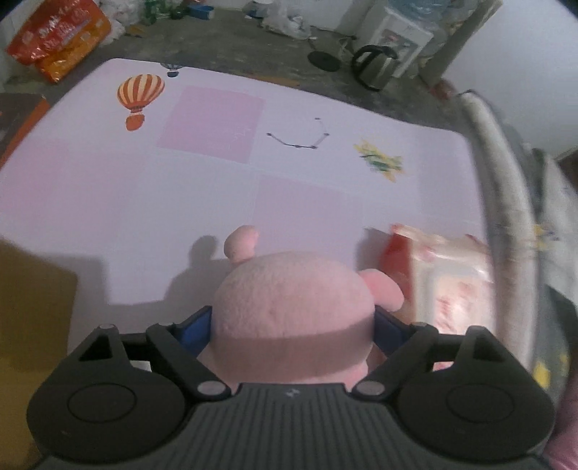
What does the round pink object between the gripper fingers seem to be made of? It seems to be made of soft plush fabric.
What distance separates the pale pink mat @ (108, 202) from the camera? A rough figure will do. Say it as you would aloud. Nineteen centimetres
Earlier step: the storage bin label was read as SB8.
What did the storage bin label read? SB8
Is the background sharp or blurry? Somewhat blurry.
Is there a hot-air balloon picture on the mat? Yes, near its upper left.
